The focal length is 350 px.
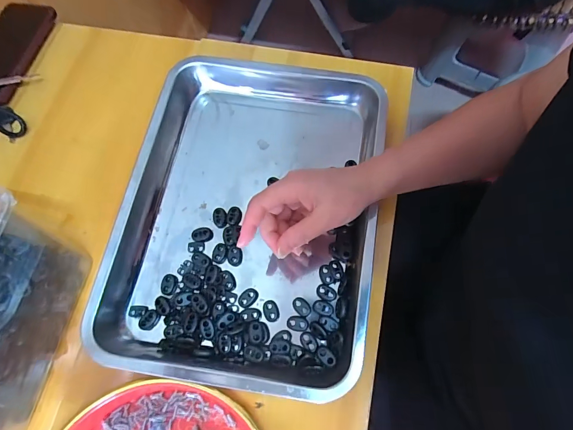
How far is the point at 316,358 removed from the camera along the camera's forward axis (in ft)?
1.097

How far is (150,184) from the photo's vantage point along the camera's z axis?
18.02 inches

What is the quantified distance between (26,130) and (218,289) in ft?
1.189

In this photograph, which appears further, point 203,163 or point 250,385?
point 203,163

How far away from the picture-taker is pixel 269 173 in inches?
16.38

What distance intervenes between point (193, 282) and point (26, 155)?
305 millimetres

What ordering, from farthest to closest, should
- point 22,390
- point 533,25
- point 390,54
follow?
1. point 390,54
2. point 533,25
3. point 22,390

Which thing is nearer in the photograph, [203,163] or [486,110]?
[486,110]

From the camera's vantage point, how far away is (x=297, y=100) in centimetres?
44.7

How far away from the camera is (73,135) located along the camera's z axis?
1.592 feet

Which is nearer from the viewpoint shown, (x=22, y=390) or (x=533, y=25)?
(x=22, y=390)

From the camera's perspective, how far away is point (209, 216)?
1.333 feet

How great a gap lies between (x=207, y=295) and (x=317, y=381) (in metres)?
0.140

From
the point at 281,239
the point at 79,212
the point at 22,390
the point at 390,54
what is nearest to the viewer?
the point at 281,239

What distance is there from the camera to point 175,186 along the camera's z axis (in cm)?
41.9

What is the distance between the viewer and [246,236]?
307mm

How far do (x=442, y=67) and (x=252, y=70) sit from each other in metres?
0.931

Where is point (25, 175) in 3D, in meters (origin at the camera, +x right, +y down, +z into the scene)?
(-0.336, -0.051, 0.470)

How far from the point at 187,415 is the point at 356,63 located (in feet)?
1.534

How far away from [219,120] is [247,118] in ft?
0.118

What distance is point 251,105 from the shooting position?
45.5 centimetres

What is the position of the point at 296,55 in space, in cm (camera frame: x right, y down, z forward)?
(1.5, -22.7, 49.1)

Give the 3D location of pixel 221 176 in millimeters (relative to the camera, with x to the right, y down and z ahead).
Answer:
(-76, -46, 420)
